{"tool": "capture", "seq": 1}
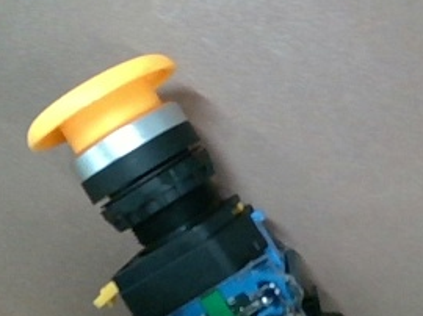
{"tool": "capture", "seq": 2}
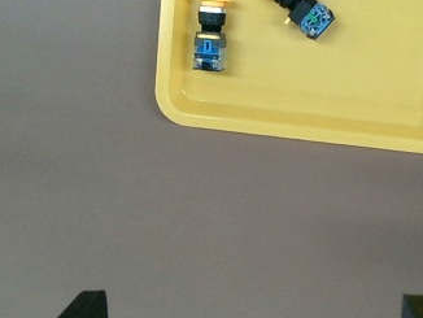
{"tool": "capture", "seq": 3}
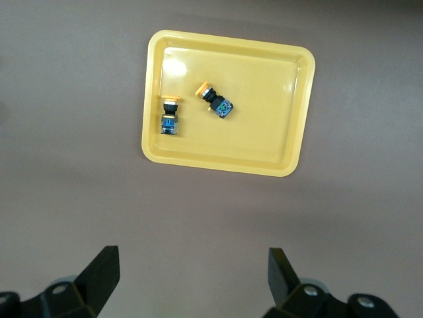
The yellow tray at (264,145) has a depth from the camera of 56.5 centimetres.
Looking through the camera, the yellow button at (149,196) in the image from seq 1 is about 13.5 centimetres away.
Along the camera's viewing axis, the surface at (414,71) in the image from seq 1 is 15.7 centimetres out.
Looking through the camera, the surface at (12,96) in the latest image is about 54.6 centimetres away.
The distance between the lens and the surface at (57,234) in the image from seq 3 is 60.4 centimetres.
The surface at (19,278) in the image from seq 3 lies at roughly 62.6 centimetres from the camera.
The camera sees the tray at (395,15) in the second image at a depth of 51.7 centimetres.
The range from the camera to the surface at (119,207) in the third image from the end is 13.7 centimetres.
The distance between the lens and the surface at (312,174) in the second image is 57.5 centimetres.
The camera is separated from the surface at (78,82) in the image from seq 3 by 54.1 centimetres.
